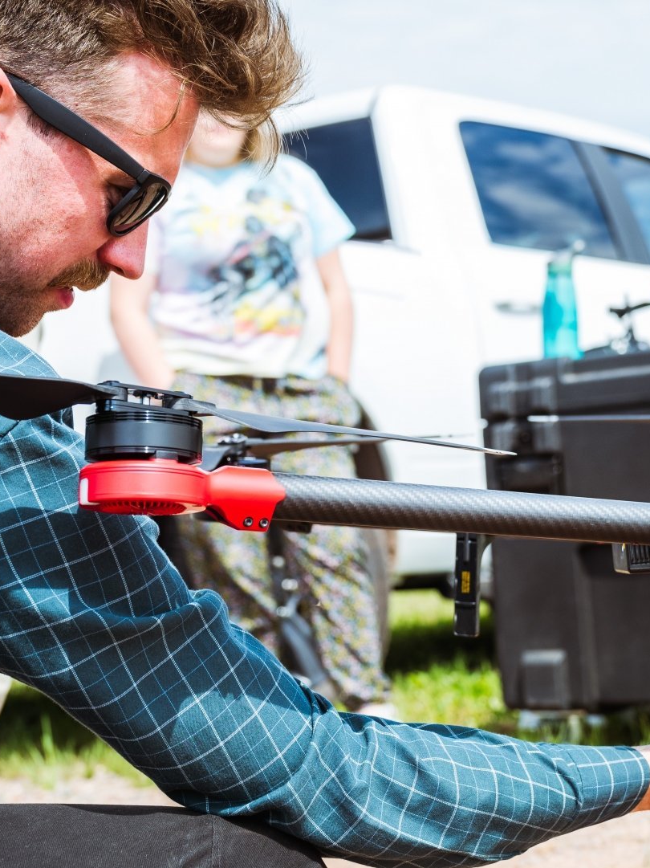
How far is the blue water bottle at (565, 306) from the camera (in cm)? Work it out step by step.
Opposite edges: (574, 238), (571, 358)
True size ≈ 38.5 cm
Size in the image = sqrt((574 - 571)^2 + (358 - 238)^2) = 120 px
Focal length ≈ 1470 px
Depth = focal length * true size / size in the image = 1470 * 38.5 / 120 = 471.6 cm
